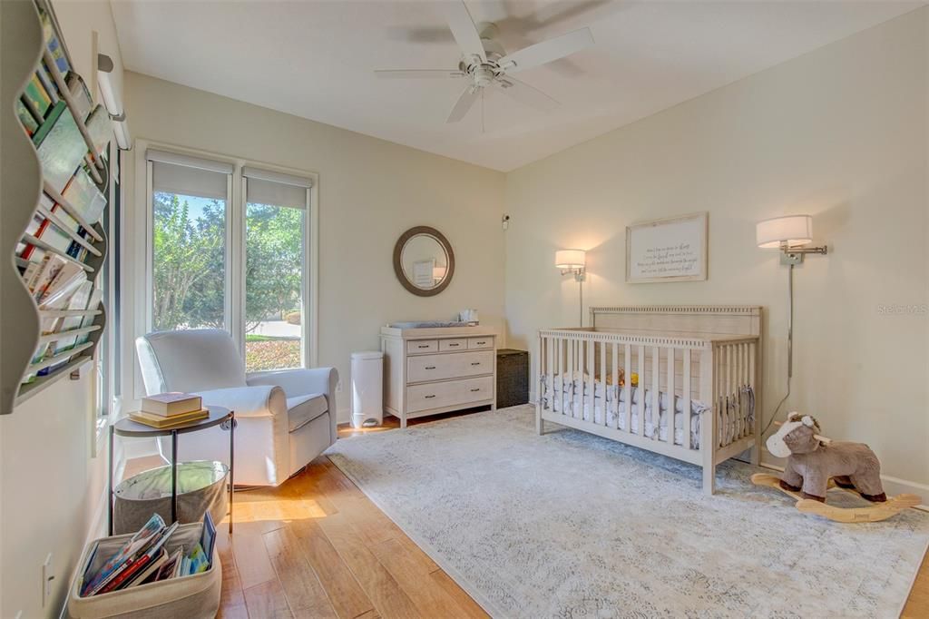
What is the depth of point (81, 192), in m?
1.092
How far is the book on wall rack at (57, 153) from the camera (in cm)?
89.0
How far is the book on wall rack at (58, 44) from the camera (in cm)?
92.3
